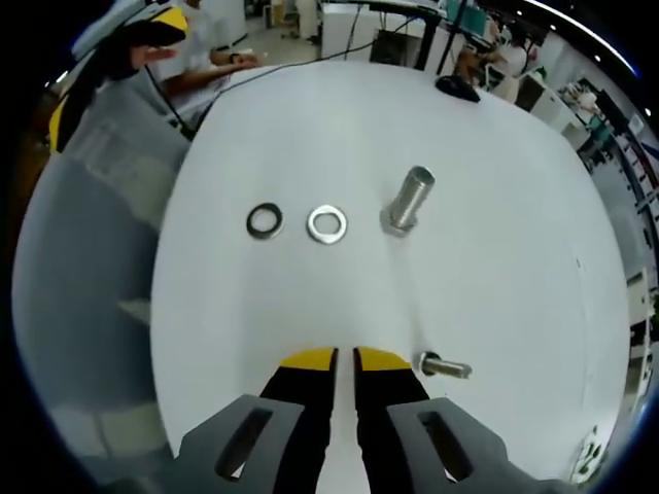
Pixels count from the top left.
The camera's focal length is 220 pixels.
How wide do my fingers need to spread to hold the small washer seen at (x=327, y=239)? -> 0.033 meters or so.
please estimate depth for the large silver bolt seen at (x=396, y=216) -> The depth is 0.170 meters.
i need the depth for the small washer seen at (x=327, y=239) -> The small washer seen at (x=327, y=239) sits about 0.180 meters away.
